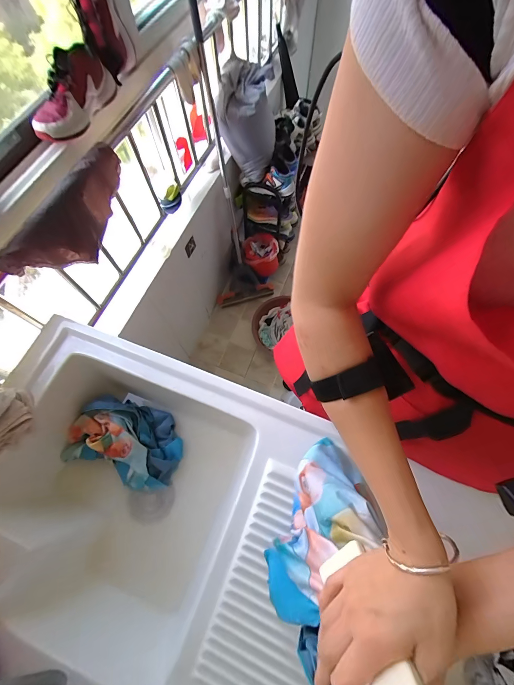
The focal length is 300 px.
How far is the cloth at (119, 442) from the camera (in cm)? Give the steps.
Edges: (74, 420), (179, 464)
Physical span ≈ 26.1 cm
Span in pixels = √((179 − 74)² + (464 − 420)²) = 114 px
Distance = focal length × physical span ÷ span in pixels = 300 × 26.1 ÷ 114 = 68.7 cm
